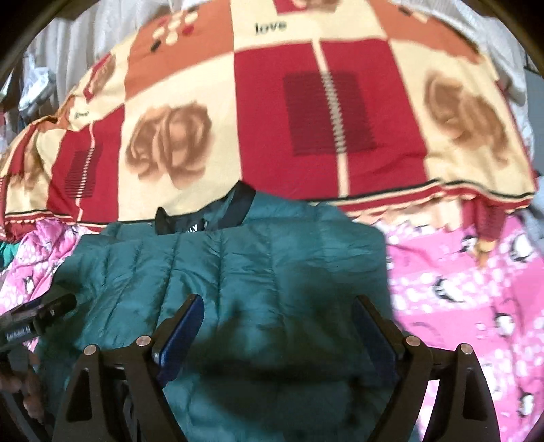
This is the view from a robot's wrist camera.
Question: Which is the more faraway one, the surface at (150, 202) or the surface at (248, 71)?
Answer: The surface at (150, 202).

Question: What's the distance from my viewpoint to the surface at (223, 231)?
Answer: 0.228m.

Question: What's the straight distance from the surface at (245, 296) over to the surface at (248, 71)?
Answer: 0.324m.

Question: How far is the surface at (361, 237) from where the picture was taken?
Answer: 0.219m.

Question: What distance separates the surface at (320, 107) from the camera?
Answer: 0.249m.

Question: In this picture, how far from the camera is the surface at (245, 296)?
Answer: 0.168m.

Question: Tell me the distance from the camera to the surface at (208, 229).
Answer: 0.273m.

